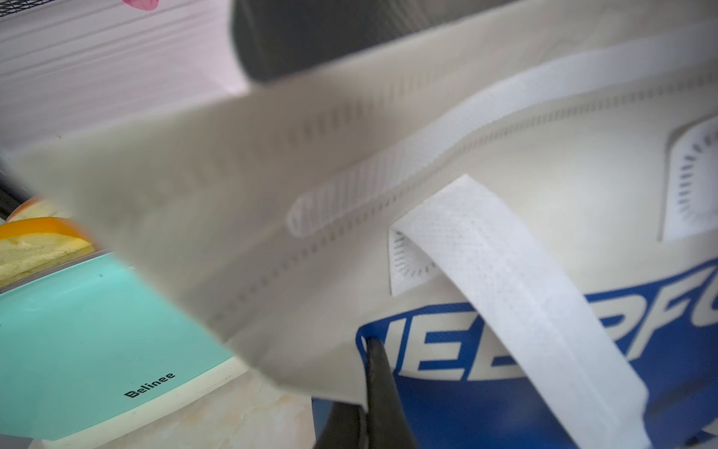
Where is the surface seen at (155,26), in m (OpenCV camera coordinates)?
(-0.232, -0.199, 0.281)

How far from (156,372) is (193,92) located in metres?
0.303

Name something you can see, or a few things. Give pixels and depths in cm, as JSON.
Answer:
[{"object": "white handle", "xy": [524, 303], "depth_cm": 7.2}]

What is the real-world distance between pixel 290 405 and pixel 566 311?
0.912 ft

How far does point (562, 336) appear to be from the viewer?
74mm

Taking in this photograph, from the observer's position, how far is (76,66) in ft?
0.959

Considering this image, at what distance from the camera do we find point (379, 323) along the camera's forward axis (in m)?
0.089

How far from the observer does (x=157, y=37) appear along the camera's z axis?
287 mm

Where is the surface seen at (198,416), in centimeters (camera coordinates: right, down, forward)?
(-17.6, 20.1, 26.9)

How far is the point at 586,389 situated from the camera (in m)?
0.078

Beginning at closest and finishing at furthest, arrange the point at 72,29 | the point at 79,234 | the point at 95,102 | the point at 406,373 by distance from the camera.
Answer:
1. the point at 406,373
2. the point at 79,234
3. the point at 72,29
4. the point at 95,102

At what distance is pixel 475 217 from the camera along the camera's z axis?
6.7 centimetres

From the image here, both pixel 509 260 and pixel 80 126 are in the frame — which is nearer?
pixel 509 260

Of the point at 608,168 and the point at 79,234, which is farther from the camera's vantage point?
the point at 79,234

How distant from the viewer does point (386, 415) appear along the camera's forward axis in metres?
0.062

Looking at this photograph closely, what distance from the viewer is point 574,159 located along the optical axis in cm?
6.5

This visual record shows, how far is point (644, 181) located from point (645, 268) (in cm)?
2.8

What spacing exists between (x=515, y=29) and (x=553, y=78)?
0.016 metres
